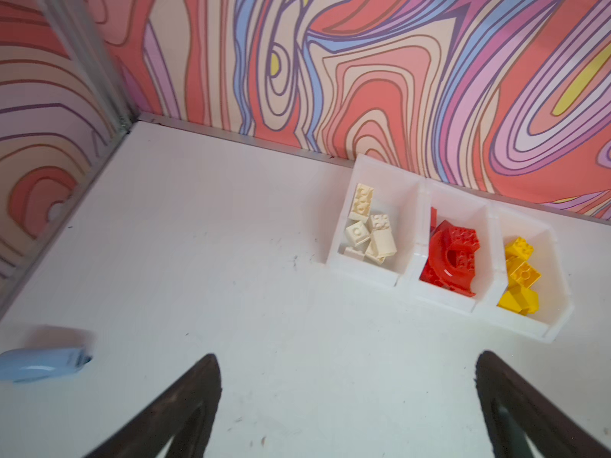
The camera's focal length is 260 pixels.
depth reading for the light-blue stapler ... 24.8 centimeters
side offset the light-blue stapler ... 29.4 centimeters to the left
